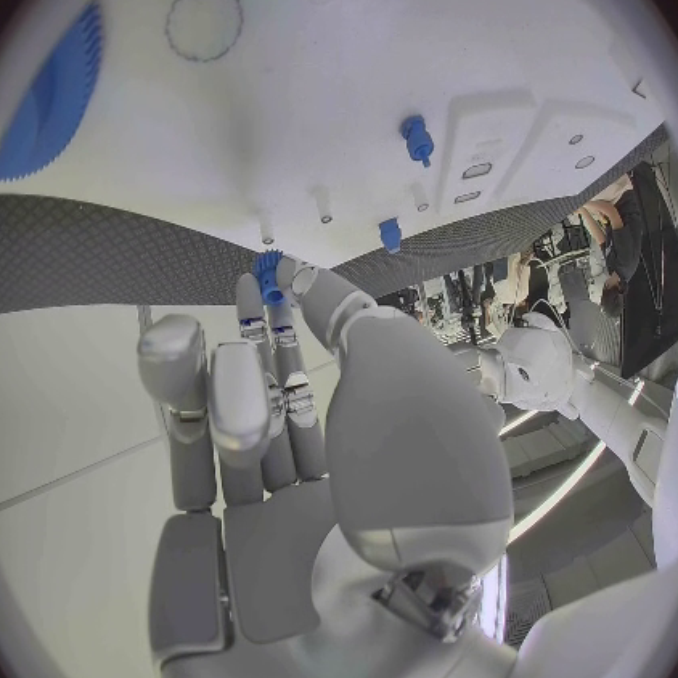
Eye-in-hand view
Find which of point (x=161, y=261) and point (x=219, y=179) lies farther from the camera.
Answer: Point (x=161, y=261)
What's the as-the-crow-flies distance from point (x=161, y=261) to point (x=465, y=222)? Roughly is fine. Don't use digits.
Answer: Thirty-three centimetres
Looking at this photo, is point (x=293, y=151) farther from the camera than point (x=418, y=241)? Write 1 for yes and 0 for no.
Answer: 0
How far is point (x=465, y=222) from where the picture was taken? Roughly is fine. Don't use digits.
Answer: Twenty-four centimetres
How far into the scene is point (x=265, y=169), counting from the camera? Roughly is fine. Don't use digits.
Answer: Ten centimetres
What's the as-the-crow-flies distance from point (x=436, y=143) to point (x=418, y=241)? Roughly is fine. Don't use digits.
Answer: Nineteen centimetres
